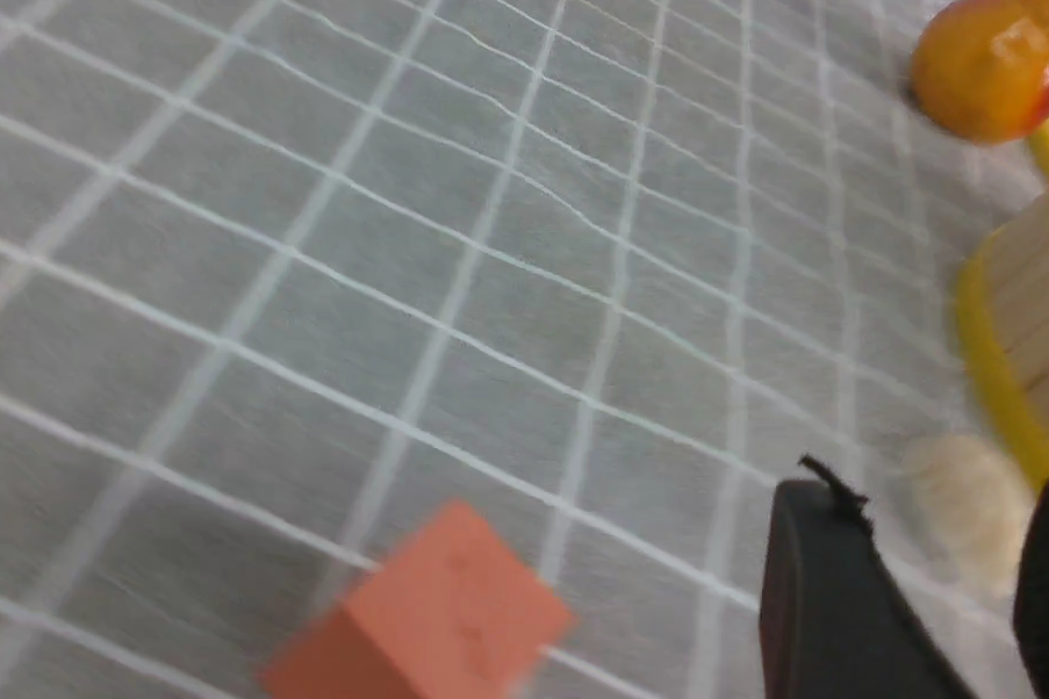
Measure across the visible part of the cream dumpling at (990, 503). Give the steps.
Physical size ≈ 3.5 cm
Opposite edges: (934, 542), (1026, 480)
Size in pixels = √((1026 - 934)² + (542 - 480)²) = 111 px
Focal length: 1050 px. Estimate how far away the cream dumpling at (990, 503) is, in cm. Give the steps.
Distance from the camera = focal length × physical size / size in pixels = 1050 × 3.5 / 111 = 33.1 cm
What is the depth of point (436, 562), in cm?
19.7
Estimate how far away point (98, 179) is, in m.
0.268
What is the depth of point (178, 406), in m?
0.232
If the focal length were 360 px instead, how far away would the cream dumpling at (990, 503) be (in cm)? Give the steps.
Distance from the camera = focal length × physical size / size in pixels = 360 × 3.5 / 111 = 11.4 cm
